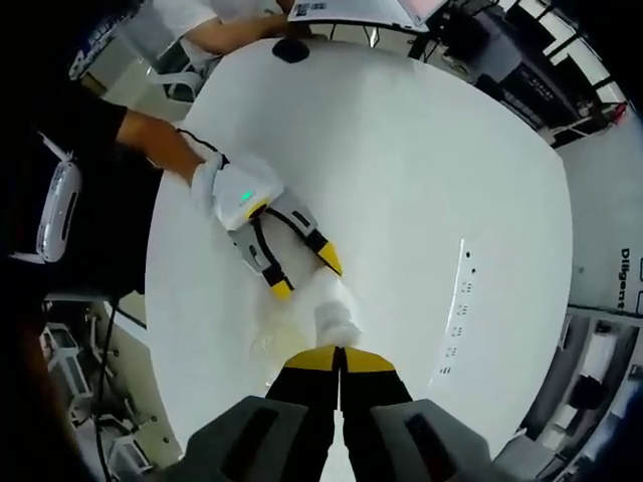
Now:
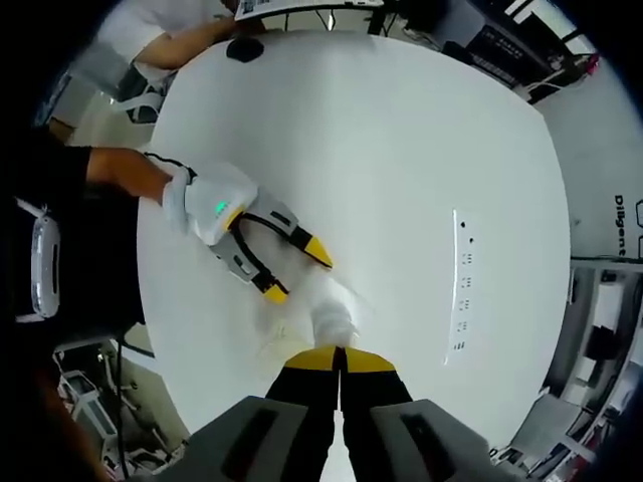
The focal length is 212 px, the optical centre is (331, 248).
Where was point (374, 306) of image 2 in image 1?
[372, 317]
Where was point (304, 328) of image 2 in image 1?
[306, 327]
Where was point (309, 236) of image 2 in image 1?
[325, 241]
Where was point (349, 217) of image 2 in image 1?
[363, 229]
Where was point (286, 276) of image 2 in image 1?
[295, 274]
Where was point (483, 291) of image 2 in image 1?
[477, 321]
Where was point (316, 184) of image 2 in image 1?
[339, 193]
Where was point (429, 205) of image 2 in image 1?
[439, 231]
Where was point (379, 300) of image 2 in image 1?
[378, 313]
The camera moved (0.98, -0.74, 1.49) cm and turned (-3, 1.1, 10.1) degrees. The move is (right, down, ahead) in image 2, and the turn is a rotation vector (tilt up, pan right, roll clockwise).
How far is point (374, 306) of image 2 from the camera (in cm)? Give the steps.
In image 1: (372, 317)
Lens distortion: small
Without the rotation = (372, 317) rotated by (3, -1.1, -10.1) degrees = (378, 297)
Parallax in y = 297 - 306 = -9 px, too small to triangulate
Depth by eye ≈ 29.7 cm
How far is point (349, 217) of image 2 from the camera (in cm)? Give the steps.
In image 1: (363, 229)
Lens distortion: small
Without the rotation = (363, 229) rotated by (3, -1.1, -10.1) degrees = (354, 213)
Parallax in x = 354 - 349 = 5 px, too small to triangulate
Depth by eye ≈ 29.2 cm
